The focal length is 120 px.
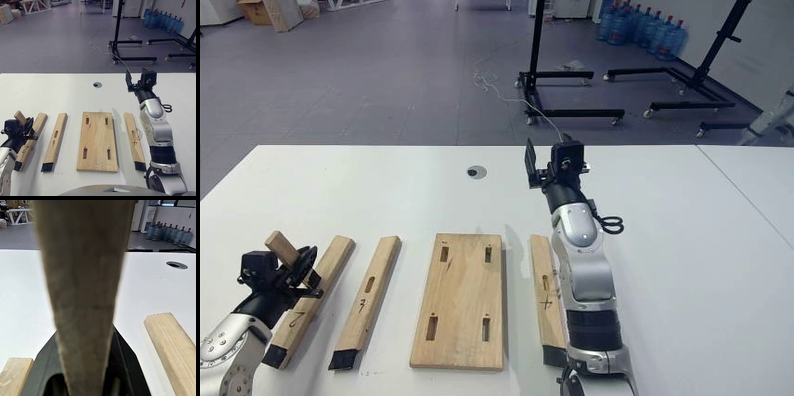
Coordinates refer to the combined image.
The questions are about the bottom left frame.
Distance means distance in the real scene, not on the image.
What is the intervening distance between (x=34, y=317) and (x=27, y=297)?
0.062m

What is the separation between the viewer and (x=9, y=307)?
20.6 cm

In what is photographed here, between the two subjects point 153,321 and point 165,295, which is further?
point 165,295

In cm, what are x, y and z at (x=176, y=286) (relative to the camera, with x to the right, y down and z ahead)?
(18.1, -2.5, 30.3)

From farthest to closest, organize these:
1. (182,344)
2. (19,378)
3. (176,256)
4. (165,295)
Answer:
(176,256)
(165,295)
(182,344)
(19,378)

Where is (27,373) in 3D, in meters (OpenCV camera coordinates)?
(-0.069, 0.073, 0.112)

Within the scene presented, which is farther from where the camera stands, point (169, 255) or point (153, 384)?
point (169, 255)

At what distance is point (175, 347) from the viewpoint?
5.53 inches

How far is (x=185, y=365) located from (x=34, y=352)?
16.5 centimetres

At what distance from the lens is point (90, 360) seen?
47 mm

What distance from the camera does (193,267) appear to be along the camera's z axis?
40.9 cm

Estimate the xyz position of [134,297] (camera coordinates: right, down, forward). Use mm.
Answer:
(74, -1, 256)

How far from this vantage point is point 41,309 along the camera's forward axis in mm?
209

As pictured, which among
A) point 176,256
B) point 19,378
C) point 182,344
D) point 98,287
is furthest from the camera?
point 176,256

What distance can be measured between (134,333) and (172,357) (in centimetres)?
5.5

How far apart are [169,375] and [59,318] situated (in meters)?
0.144

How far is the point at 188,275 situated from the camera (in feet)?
1.170

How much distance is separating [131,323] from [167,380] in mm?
83

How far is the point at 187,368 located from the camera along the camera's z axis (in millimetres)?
121

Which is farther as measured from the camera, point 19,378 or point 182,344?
point 182,344

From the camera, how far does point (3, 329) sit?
16.8cm

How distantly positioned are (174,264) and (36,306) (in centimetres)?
42.8

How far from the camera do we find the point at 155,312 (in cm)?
22.4
